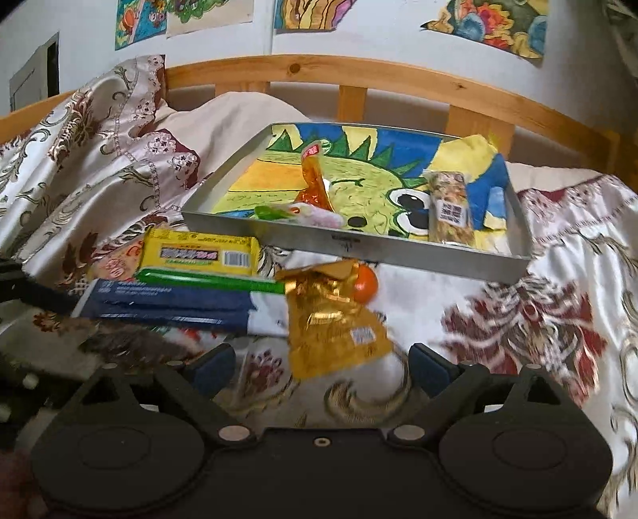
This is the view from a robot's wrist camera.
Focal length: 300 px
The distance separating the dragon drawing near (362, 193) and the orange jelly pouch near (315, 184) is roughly 7.9 centimetres.
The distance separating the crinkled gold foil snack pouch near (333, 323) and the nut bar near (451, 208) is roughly 16.5 centimetres.
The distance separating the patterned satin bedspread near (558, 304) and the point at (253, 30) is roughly 69.1 centimetres.
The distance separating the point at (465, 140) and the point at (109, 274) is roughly 47.2 centimetres.
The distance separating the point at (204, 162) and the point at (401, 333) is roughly 37.1 centimetres.
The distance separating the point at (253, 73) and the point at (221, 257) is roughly 42.6 centimetres.
